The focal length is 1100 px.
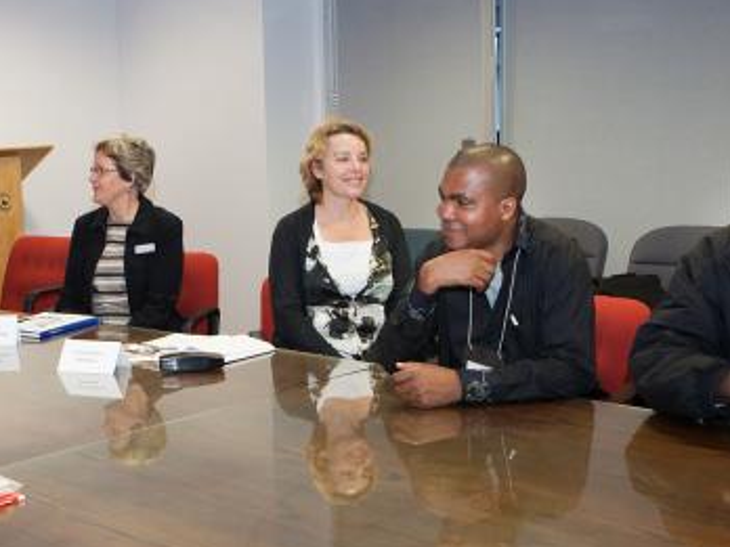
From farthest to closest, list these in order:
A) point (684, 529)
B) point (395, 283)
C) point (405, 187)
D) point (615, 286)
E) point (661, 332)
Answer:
point (405, 187), point (615, 286), point (395, 283), point (661, 332), point (684, 529)

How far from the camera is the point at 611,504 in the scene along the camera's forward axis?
1.86 metres

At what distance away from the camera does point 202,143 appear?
7055 mm

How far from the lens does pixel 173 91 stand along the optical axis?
7.25 metres

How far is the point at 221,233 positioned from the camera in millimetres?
7065

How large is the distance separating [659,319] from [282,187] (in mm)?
4304

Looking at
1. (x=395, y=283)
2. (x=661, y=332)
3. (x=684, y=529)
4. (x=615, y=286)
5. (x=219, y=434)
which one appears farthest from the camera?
(x=615, y=286)

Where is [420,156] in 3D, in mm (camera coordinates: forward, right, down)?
(6511, 304, -669)

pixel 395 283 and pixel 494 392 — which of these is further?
pixel 395 283

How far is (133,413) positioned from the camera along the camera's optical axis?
98.4 inches

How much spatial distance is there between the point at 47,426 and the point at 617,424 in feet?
4.04

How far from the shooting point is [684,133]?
5.68 m

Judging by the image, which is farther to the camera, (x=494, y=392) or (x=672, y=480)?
(x=494, y=392)

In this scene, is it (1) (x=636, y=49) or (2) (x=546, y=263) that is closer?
(2) (x=546, y=263)

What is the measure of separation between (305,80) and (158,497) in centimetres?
527

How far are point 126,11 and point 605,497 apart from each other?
6.36 metres

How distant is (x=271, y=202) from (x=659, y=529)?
5192mm

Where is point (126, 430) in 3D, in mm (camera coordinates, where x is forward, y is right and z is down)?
(2344, -519, 343)

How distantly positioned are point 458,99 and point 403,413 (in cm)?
411

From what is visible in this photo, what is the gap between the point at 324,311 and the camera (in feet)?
12.5

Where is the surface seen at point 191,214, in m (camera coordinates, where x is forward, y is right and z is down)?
(7.21, -1.14, -0.39)

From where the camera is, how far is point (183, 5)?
709cm

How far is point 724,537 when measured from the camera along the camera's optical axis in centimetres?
171
